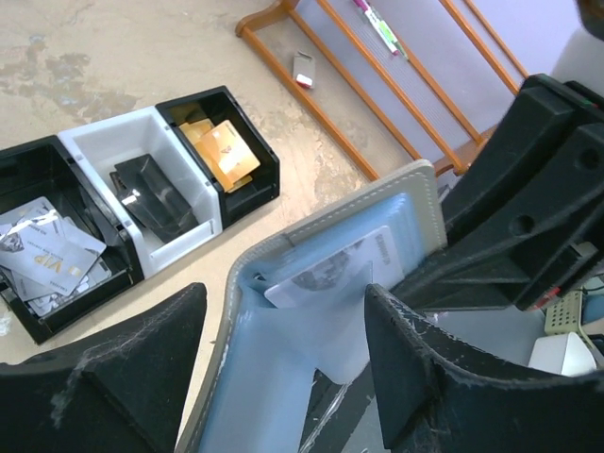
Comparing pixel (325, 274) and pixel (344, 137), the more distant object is pixel (344, 137).
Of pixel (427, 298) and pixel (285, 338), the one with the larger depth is pixel (427, 298).
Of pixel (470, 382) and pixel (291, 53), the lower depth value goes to pixel (470, 382).
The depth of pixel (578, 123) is 14.4 cm.
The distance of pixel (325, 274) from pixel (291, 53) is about 75.5 cm.
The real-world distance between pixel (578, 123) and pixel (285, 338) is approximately 14.7 cm.
